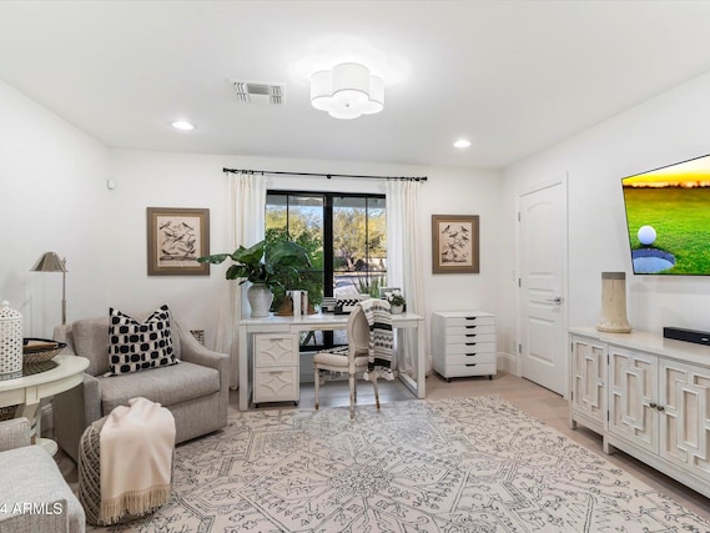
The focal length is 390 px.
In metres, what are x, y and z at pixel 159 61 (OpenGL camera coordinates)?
(-1.18, 1.24, -2.42)

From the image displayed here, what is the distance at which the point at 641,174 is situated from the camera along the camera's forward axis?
2706mm

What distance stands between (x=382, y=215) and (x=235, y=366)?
96.5 inches

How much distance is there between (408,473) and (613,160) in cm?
292

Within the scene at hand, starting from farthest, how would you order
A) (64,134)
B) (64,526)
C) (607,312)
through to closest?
(64,134)
(607,312)
(64,526)

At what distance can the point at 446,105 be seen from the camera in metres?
2.98

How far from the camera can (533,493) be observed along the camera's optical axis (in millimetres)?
2185

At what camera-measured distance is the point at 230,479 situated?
242 centimetres

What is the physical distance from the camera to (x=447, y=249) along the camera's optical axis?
4.79m

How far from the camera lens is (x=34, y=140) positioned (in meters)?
3.02

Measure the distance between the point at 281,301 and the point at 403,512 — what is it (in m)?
2.53

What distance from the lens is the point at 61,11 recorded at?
1.96m

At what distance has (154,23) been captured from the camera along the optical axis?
2039 millimetres

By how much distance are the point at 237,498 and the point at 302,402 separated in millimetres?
1598

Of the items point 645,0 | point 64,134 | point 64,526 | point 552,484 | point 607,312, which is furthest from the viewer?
point 64,134

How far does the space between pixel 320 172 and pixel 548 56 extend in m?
2.78

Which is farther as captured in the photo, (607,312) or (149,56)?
(607,312)

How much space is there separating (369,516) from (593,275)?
2.73 meters

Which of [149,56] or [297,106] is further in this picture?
[297,106]

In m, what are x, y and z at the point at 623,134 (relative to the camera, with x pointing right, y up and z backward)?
(2.16, 1.06, -3.05)

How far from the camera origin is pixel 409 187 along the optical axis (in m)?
4.65

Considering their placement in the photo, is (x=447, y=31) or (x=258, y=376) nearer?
(x=447, y=31)

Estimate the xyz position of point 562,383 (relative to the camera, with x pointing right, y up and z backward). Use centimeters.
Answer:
(207, -117, -382)
